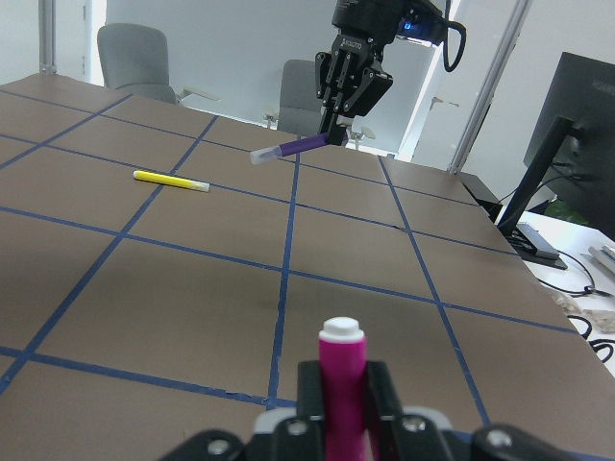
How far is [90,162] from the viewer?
0.810 meters

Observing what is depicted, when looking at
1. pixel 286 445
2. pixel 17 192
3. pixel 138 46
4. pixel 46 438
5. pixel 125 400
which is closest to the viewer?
pixel 286 445

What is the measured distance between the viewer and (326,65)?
0.545 metres

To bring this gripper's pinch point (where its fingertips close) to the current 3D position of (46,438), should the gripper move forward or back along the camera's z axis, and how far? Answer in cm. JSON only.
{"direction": "forward", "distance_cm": 19.9}

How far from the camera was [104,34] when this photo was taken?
1782 millimetres

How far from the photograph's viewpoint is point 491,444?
0.102 m

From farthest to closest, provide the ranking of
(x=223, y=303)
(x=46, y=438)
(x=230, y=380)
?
(x=223, y=303)
(x=230, y=380)
(x=46, y=438)

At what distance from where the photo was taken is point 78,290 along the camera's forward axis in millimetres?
516

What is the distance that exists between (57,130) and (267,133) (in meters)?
0.519

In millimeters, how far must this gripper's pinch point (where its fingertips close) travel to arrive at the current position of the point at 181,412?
303

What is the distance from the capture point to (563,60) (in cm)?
114.6

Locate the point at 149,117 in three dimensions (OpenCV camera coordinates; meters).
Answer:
(-0.394, -0.279, 1.101)

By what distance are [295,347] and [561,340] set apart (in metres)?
0.429

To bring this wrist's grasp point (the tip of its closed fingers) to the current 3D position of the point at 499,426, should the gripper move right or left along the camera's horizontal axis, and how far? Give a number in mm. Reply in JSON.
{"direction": "right", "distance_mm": 35}

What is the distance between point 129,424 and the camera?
15.29 inches

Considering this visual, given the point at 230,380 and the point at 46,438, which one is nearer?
the point at 46,438

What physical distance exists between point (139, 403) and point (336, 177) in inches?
29.52

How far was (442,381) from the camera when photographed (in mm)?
532

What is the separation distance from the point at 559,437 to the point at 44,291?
0.601 metres

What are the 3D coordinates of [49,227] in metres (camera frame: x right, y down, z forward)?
(-0.356, -0.005, 0.611)

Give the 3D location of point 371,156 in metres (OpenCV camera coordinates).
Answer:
(0.179, -0.215, 1.290)

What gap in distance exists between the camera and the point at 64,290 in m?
0.511

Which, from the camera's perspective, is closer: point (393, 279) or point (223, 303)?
point (223, 303)

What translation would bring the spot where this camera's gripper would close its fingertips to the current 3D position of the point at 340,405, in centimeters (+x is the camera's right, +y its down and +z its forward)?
(-0.2, -0.1, -1.6)

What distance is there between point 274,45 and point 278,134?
1.158m

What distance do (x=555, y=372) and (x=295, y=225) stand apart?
45.3cm
